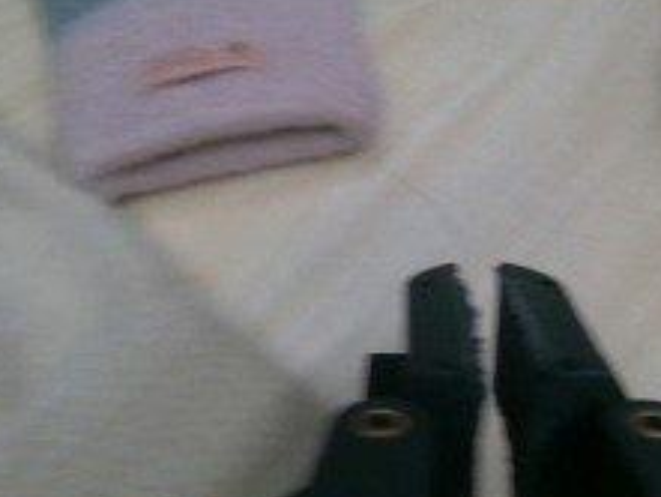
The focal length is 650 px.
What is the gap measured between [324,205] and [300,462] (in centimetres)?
6.4

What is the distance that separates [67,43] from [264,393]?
108mm

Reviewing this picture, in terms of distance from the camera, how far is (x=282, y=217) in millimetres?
168

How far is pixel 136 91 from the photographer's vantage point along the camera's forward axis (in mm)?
167

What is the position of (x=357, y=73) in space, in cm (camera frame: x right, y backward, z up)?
(0.8, -16.9, 4.5)

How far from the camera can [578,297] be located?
0.147 meters

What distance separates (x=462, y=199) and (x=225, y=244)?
0.060 m

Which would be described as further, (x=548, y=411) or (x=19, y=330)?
(x=19, y=330)

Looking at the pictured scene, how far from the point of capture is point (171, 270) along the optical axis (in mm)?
163

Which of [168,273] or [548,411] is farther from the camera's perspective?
[168,273]

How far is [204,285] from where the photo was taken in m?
0.160

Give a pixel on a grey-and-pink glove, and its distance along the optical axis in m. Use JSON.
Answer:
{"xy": [207, 73], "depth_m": 0.166}

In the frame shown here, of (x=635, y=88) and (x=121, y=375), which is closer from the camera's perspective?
(x=121, y=375)

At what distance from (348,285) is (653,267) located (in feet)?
0.243

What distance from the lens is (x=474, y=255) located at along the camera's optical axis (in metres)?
0.156

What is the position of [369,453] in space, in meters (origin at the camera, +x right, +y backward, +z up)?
(0.004, -0.066, -0.021)

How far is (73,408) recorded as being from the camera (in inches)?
5.86

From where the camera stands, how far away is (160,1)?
0.184 m
